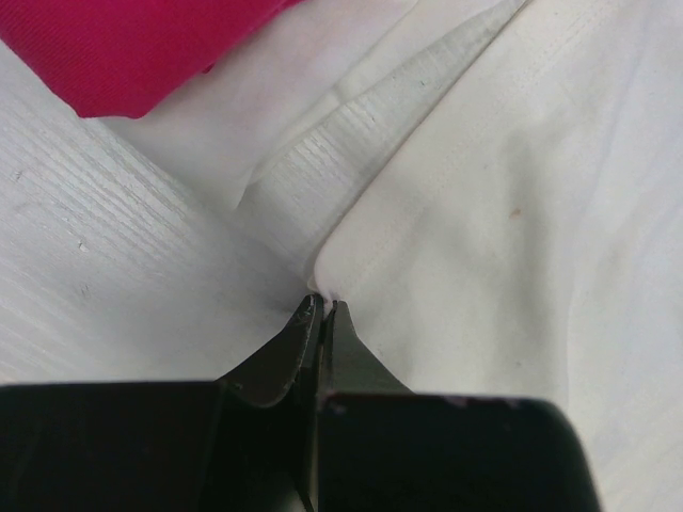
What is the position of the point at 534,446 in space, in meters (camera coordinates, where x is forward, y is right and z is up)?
(0.031, 0.015, -0.014)

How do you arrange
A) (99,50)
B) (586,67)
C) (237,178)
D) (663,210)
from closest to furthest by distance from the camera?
1. (99,50)
2. (237,178)
3. (586,67)
4. (663,210)

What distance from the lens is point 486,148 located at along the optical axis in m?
0.15

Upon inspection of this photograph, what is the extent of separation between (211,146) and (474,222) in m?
0.10

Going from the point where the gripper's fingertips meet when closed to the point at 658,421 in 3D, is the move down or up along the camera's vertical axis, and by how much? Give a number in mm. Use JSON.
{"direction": "down", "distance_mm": 66}

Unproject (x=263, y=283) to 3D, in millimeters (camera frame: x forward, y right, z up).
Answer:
(145, -26, -8)

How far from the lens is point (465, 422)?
0.03 meters

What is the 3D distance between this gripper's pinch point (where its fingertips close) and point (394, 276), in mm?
28

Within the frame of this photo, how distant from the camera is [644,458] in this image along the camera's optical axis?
0.720ft

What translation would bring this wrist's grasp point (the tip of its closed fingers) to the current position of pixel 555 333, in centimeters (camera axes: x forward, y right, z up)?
(2.6, 9.6, -1.3)

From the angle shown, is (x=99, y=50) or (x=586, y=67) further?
(x=586, y=67)

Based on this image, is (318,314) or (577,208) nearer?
(318,314)

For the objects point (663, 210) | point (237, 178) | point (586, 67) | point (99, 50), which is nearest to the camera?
point (99, 50)

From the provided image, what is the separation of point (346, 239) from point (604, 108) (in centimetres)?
10.5

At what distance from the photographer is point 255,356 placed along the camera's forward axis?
9.2cm

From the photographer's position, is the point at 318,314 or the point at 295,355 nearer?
the point at 295,355

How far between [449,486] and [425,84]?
129 mm

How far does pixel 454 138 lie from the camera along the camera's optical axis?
0.466 feet

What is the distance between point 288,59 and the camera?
0.11 m

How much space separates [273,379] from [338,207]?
76mm

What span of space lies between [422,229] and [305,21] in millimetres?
78

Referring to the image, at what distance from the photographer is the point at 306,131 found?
12.7 centimetres

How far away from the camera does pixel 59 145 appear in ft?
0.39

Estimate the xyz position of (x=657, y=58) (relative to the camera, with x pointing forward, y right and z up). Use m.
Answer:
(0.148, 0.114, 0.072)

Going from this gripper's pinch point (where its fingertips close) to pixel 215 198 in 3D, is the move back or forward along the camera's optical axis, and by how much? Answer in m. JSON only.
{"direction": "back", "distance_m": 0.028}

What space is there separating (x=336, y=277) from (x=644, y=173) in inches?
5.03

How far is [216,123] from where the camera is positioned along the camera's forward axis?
0.11 metres
